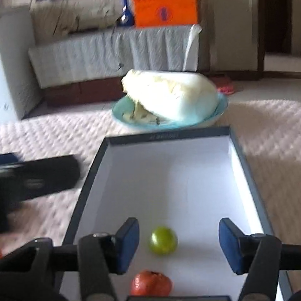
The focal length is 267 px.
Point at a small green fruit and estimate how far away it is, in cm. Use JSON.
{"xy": [163, 240], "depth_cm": 22.7}
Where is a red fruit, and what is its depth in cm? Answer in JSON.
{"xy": [151, 283], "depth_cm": 16.5}
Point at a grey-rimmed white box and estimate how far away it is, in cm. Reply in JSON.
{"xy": [175, 171], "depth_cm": 34.1}
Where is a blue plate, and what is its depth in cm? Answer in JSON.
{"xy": [117, 114], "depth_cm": 45.3}
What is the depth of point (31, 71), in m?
1.80
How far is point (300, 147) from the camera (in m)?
0.37
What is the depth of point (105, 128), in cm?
46.7
